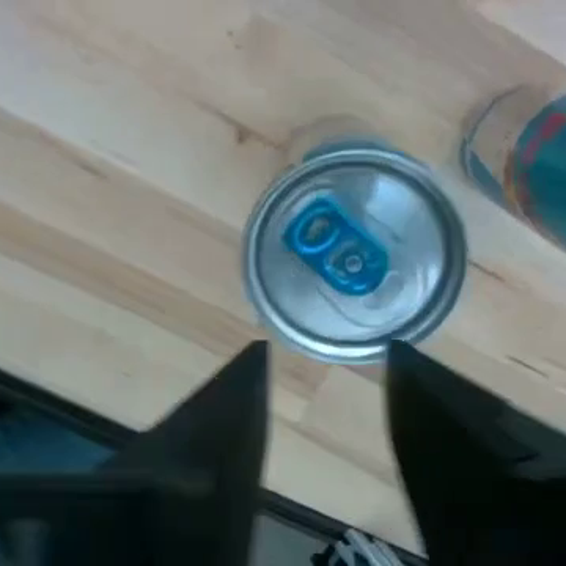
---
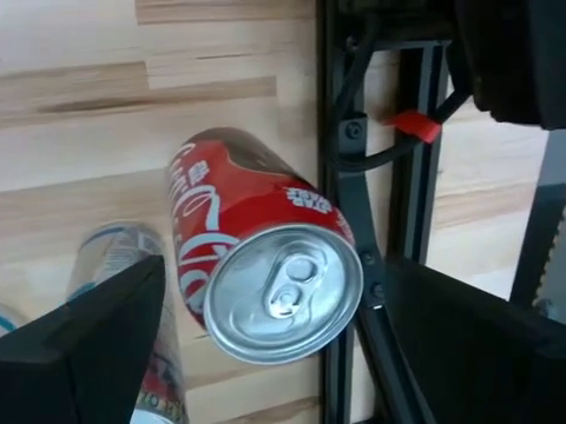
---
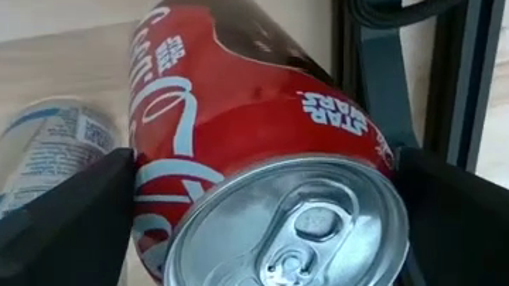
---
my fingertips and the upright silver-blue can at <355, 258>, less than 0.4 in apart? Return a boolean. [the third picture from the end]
False
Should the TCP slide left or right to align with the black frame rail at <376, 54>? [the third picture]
right
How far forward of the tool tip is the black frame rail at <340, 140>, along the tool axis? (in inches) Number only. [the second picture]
4.7
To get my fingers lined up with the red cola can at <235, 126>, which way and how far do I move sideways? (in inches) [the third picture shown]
left 0.4
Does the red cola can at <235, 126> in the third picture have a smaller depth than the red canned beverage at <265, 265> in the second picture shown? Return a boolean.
True
